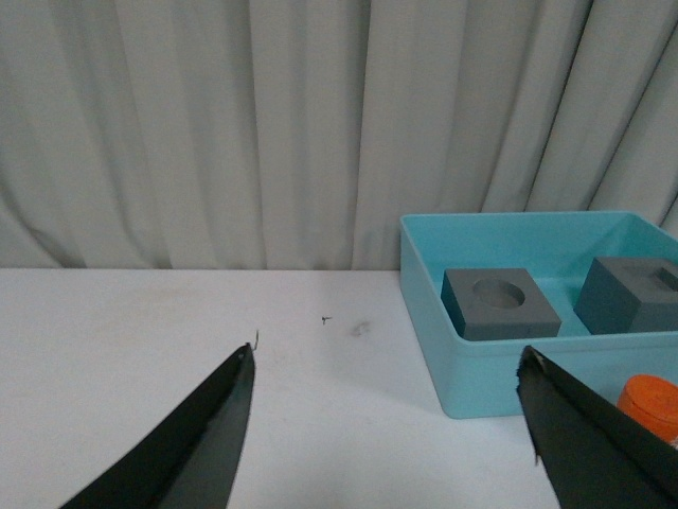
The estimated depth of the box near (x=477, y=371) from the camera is 35 centimetres.
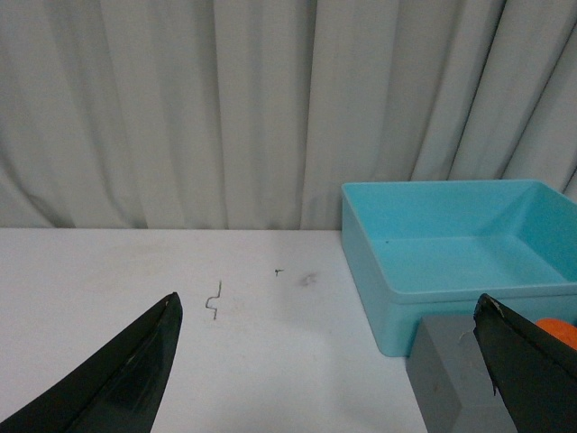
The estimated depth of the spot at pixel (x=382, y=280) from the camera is 36 centimetres.
